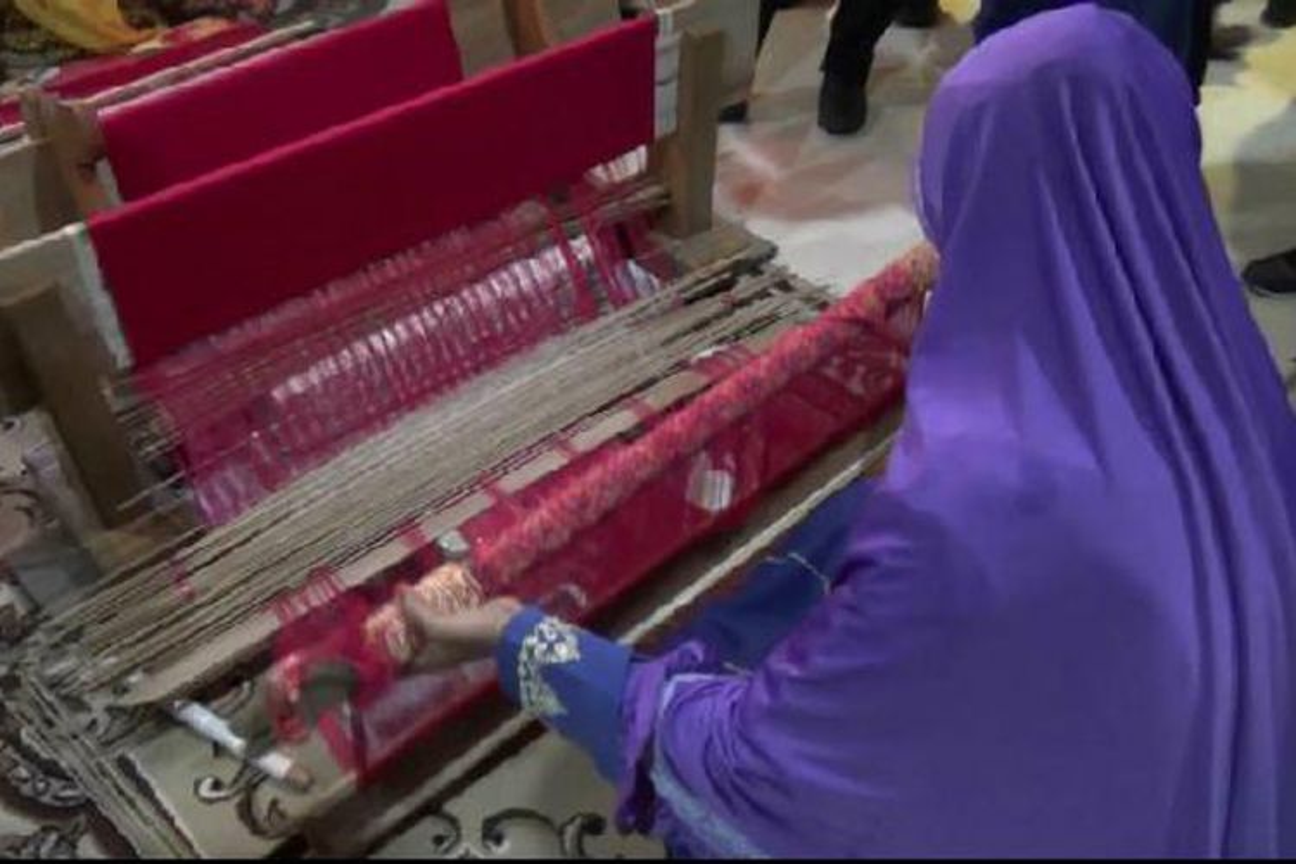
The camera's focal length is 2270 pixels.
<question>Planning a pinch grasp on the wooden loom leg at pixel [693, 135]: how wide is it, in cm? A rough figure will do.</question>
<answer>8</answer>
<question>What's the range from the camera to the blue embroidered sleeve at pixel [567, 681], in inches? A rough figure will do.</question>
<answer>84</answer>
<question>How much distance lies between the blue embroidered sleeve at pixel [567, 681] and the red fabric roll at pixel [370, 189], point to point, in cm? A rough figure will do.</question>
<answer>80</answer>
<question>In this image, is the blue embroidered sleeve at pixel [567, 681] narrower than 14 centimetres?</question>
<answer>Yes.</answer>
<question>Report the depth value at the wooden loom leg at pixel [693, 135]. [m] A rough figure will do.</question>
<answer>3.09</answer>
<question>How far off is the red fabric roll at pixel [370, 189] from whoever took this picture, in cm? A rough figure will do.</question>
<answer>269</answer>
